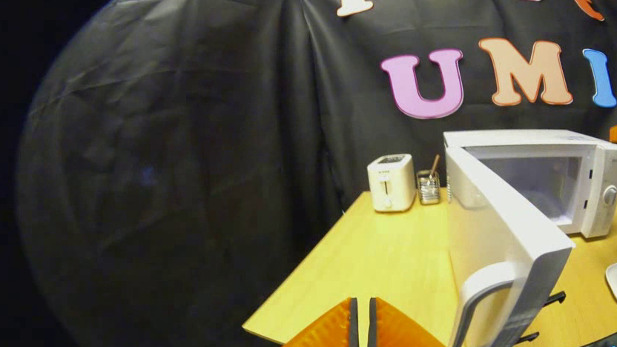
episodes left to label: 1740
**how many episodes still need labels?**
1740 episodes

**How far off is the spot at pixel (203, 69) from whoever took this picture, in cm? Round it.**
Roughly 56 cm

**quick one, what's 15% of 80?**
12

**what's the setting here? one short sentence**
It's a light wood tabletop set up in front of black fabric with colorful letters on it.

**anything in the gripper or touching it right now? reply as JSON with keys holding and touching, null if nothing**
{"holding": null, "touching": null}

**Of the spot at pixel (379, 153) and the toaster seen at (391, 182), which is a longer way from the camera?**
The spot at pixel (379, 153)

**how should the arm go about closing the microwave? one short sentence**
Push the open door gently along its hinge arc from the outer face, keeping the fingers clear of the gap.

